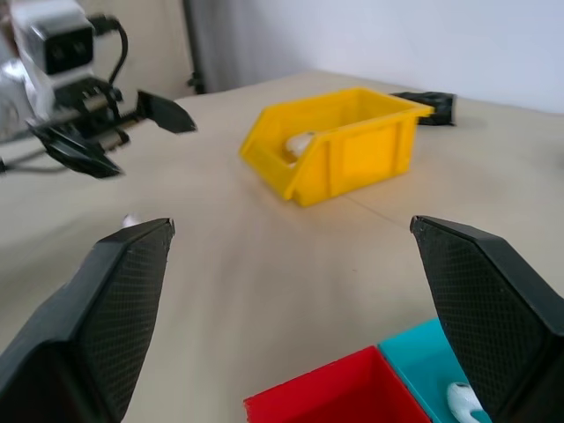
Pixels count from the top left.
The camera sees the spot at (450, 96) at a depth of 0.540 m.
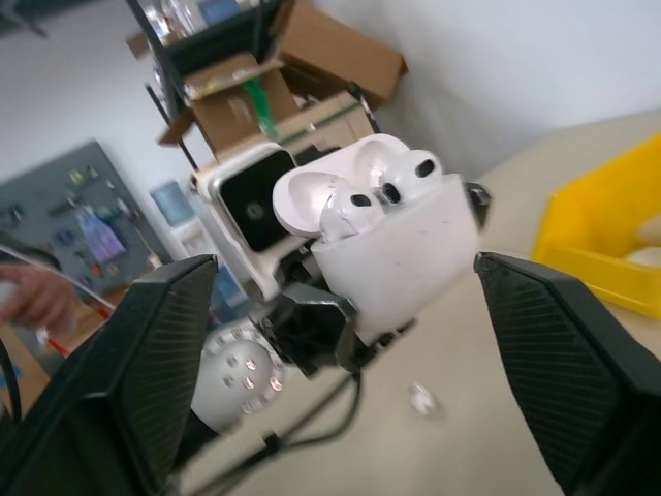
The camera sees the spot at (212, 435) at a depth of 0.253 m.
